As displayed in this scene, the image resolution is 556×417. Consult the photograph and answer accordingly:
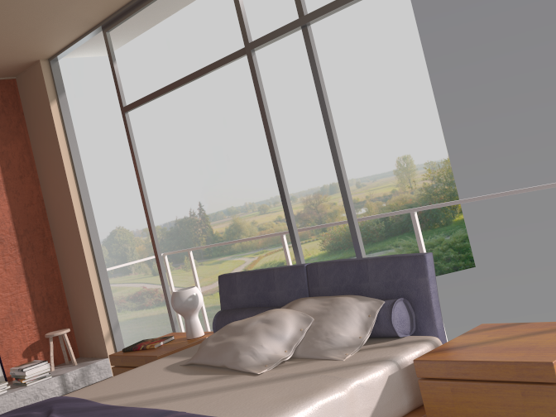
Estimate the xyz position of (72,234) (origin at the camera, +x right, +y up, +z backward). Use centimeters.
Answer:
(-197, -25, -691)

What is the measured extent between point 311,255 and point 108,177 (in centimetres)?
705

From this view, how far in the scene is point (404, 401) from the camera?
3.28 m

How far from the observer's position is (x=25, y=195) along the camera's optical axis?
7.09 meters

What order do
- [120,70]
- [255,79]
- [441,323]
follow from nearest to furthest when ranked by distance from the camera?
[441,323] < [255,79] < [120,70]

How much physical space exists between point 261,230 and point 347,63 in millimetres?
6134

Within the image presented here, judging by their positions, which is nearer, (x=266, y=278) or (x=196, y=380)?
(x=196, y=380)

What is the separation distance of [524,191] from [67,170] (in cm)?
415

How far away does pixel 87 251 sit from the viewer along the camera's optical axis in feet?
22.4

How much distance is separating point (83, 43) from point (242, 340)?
3.80 meters

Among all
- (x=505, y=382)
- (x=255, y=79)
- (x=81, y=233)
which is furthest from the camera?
(x=81, y=233)

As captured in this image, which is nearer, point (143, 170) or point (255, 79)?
point (255, 79)

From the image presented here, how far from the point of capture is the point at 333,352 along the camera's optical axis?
3.55 m

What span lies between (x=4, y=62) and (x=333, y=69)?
1826cm

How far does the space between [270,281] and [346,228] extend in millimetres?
19680

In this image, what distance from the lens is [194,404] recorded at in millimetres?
3259

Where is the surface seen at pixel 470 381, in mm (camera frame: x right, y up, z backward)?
(773, -695, -3042)

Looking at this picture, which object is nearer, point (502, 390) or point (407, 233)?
point (502, 390)

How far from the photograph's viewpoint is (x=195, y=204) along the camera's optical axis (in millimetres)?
23724

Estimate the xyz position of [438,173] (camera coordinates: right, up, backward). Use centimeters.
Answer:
(521, 115, -2426)

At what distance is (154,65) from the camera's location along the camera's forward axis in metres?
23.6

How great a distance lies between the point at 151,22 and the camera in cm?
650

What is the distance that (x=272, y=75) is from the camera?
78.4 ft
